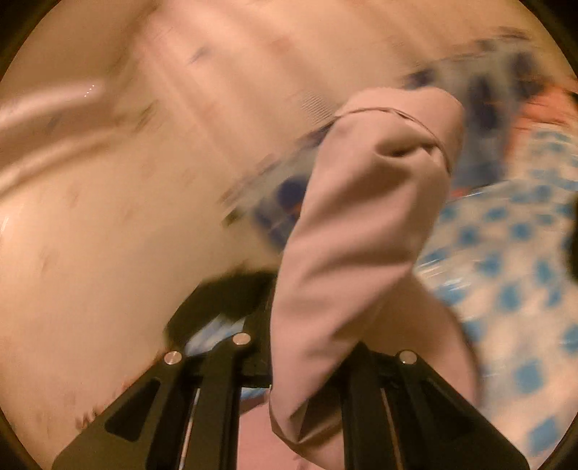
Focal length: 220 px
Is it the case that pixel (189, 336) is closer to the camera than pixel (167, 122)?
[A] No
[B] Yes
B

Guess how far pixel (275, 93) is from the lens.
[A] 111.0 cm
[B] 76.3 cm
B

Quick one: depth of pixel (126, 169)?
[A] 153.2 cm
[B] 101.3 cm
B

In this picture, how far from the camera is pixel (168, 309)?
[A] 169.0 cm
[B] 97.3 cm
B

